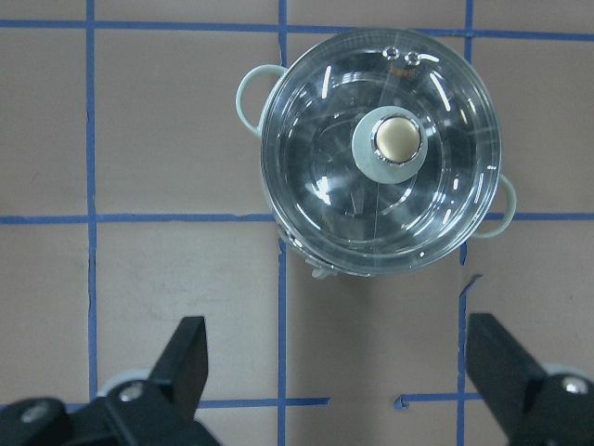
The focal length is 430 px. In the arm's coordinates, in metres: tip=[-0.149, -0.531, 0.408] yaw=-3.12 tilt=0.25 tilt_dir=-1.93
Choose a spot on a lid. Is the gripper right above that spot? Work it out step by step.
Lid: pixel (382, 143)
Spot straight below the gripper: (292, 260)
Offset right in the image ≈ 0.070 m
Offset up in the image ≈ 0.111 m
Image right, in the arm's axes = (cos(yaw), sin(yaw)) = (cos(-3.12), sin(-3.12)) = (-1.000, -0.022)
Image up, in the arm's axes = (-sin(yaw), cos(yaw)) = (0.022, -1.000)
Move = offset right · image right + offset up · image up = 0.070 · (-1.000, -0.022) + 0.111 · (0.022, -1.000) = (-0.068, -0.113) m
Goal = tip + move = (-0.149, -0.531) + (-0.068, -0.113) = (-0.217, -0.644) m
Distance to move = √((-0.068)² + (-0.113)²) = 0.132 m
Lined up (within 0.02 m)? 0.132 ≥ 0.02, so no
